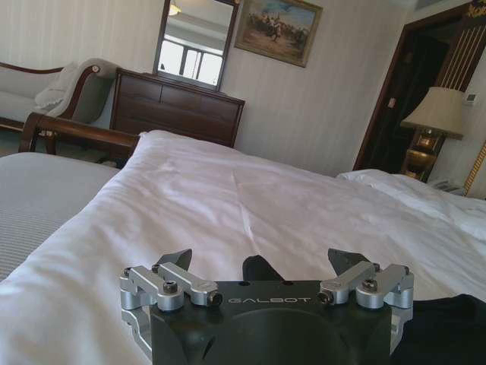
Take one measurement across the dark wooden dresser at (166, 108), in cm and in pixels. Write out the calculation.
Real size ≈ 112.9 cm
Opposite edges: (114, 99), (239, 122)
Size in the image = √((239 - 114)² + (122 - 99)²) = 127 px
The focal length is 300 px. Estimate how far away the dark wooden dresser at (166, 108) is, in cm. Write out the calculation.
Distance from the camera = focal length · real size / size in the image = 300 · 112.9 / 127 = 266.7 cm
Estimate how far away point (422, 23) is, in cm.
297.1
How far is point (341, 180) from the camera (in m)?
1.477
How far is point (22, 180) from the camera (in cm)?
92.3
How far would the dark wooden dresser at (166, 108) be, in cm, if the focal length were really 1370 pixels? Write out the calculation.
Distance from the camera = focal length · real size / size in the image = 1370 · 112.9 / 127 = 1217.9 cm
